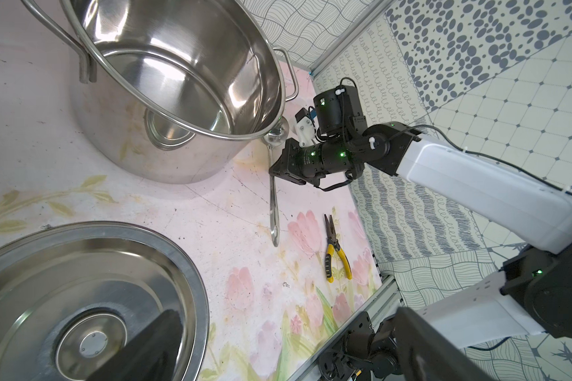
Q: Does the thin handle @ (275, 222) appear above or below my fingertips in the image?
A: Above.
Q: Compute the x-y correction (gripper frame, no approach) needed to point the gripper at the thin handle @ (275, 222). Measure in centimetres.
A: Left 3cm / down 18cm.
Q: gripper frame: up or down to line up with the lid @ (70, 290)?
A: Down.
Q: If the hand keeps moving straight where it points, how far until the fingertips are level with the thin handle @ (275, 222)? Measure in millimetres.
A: Roughly 340mm.
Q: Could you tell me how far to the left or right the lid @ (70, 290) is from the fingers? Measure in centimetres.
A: Left 24cm.
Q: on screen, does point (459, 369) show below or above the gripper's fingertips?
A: Below.
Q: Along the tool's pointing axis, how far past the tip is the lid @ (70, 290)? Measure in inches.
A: Roughly 4in.
